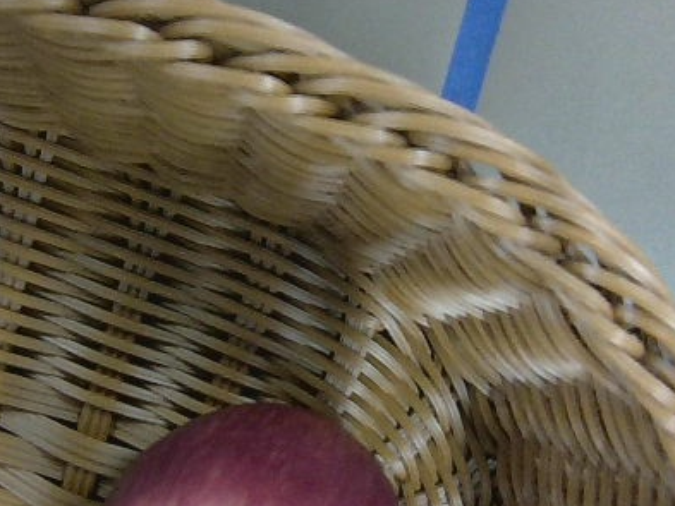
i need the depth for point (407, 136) 5.8 in
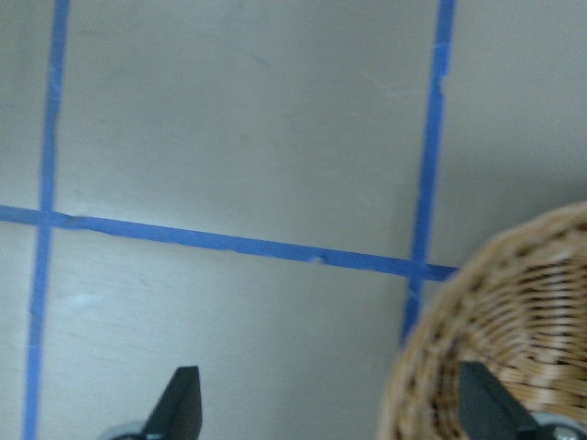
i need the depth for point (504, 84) 9.9 in
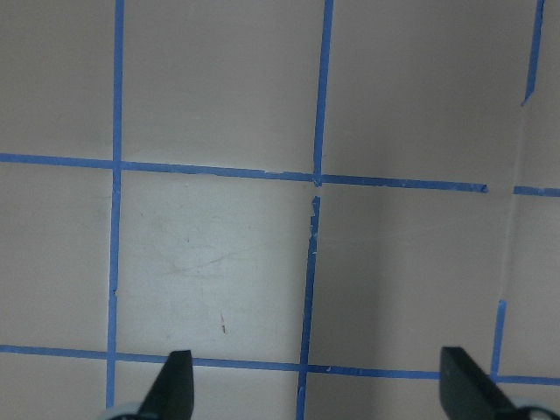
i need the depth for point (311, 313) 19.7 in
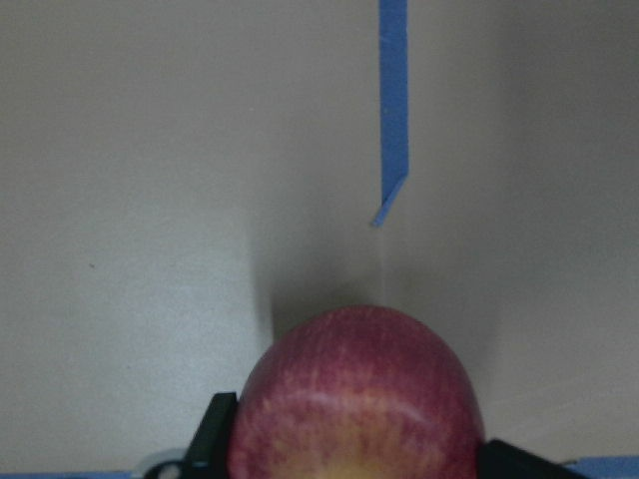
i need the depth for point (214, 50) 6.4 in
